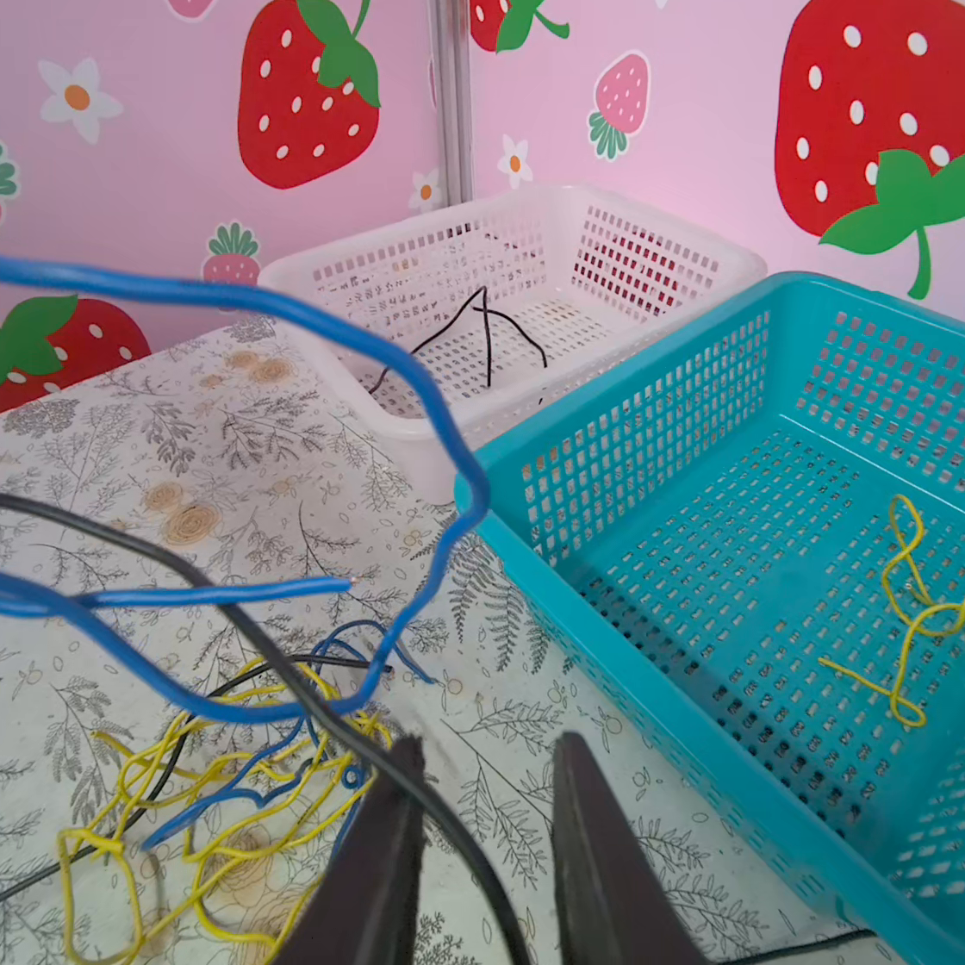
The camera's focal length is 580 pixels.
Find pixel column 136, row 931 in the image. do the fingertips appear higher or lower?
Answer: The fingertips are higher in the image.
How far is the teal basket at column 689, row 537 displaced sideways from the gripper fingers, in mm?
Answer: 141mm right to line up with the teal basket at column 689, row 537.
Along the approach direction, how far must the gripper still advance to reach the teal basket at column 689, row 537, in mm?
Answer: About 260mm.
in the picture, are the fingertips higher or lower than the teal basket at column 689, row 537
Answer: In the picture, the fingertips appear lower than the teal basket at column 689, row 537.
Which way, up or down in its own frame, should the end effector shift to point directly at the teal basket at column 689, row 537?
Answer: In the gripper's frame, pointing straight at the teal basket at column 689, row 537 requires the gripper to move down.
